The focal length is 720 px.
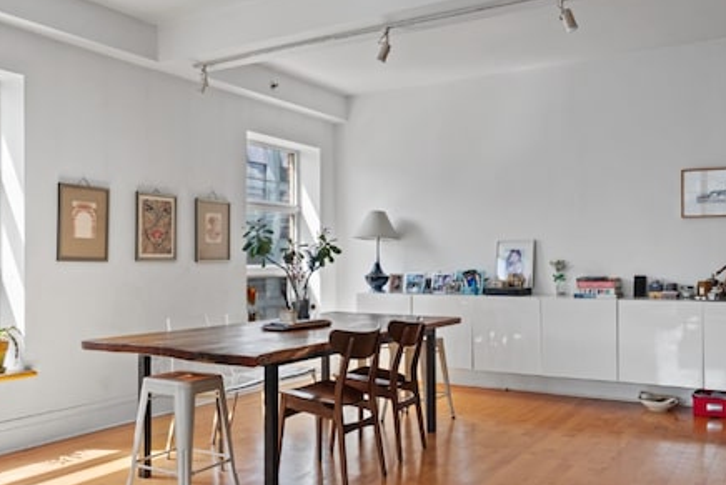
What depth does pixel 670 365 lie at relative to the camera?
5640 mm

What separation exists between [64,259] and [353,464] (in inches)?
94.2

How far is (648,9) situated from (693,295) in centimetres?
225

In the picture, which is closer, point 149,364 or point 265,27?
point 149,364

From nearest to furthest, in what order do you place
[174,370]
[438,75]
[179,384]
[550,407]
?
[179,384] → [174,370] → [550,407] → [438,75]

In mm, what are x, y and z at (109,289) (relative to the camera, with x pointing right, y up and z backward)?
(-1843, -338, -5184)

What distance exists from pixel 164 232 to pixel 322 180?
2.39 meters

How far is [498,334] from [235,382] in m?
2.71

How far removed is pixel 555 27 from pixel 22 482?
467 centimetres

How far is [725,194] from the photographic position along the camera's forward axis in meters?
5.88

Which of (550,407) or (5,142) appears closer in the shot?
(5,142)

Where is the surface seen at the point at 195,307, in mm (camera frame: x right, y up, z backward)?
(-1391, -539, -5956)

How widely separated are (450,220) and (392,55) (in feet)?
5.78

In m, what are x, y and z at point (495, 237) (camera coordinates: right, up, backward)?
(1.24, 0.05, -6.89)

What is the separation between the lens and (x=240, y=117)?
6507mm

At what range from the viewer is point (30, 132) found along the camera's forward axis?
468cm

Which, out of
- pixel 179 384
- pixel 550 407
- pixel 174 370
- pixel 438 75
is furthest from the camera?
pixel 438 75

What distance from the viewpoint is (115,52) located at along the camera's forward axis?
515cm

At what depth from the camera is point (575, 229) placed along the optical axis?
6.49 metres

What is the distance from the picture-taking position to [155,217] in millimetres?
5555

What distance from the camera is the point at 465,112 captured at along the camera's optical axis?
23.2ft

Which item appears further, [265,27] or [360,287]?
[360,287]

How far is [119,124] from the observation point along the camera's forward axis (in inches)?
209
